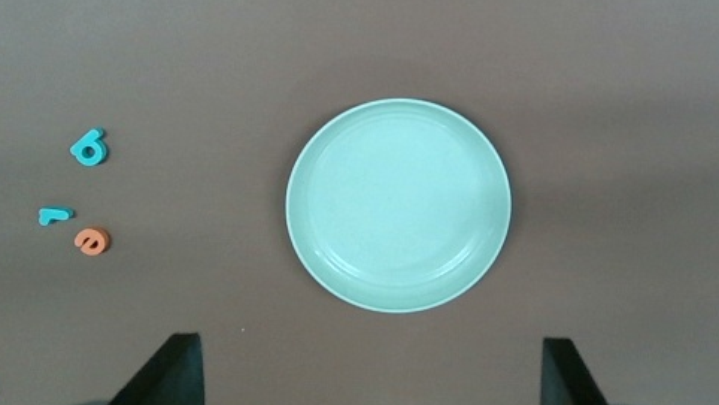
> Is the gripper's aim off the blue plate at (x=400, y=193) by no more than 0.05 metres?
Yep
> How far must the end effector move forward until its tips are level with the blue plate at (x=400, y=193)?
36.2 centimetres
